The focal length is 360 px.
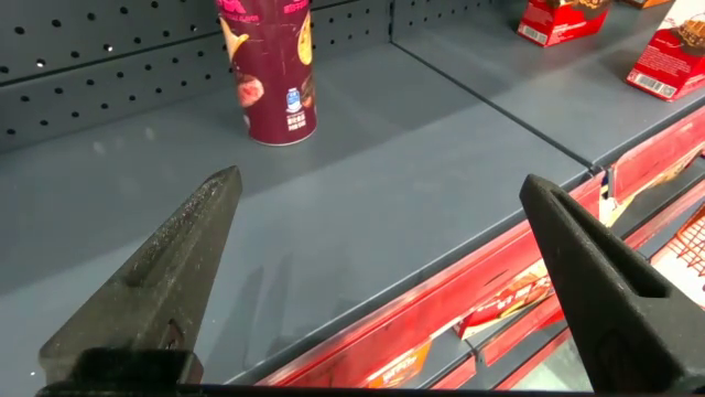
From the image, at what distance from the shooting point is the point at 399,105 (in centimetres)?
34.4

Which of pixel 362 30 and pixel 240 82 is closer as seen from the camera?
pixel 240 82

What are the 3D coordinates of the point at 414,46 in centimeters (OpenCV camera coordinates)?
(7.8, -18.3, 42.4)

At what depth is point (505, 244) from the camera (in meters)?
0.242

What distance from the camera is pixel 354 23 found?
15.56 inches

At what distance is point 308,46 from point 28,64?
0.215 metres

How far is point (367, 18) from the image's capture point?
0.399 meters

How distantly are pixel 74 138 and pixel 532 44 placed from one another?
48.7cm

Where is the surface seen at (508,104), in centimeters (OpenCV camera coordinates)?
(15.2, -9.4, 34.4)

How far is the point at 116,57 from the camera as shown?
305 millimetres

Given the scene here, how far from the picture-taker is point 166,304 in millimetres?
78

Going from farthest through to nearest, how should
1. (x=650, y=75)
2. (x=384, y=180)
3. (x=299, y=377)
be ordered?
(x=650, y=75)
(x=384, y=180)
(x=299, y=377)

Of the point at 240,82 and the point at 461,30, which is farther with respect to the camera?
the point at 461,30

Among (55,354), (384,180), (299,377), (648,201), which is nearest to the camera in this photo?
(55,354)

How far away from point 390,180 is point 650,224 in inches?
32.71

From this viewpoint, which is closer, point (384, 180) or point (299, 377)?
point (299, 377)

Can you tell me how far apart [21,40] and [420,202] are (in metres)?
0.311

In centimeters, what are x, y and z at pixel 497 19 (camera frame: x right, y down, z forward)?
(19.8, -24.4, 47.8)

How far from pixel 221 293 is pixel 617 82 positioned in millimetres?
421

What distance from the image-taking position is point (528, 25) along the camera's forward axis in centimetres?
42.8

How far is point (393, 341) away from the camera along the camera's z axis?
21.2cm

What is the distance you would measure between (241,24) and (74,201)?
17.7 centimetres

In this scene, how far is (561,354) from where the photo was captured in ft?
3.313
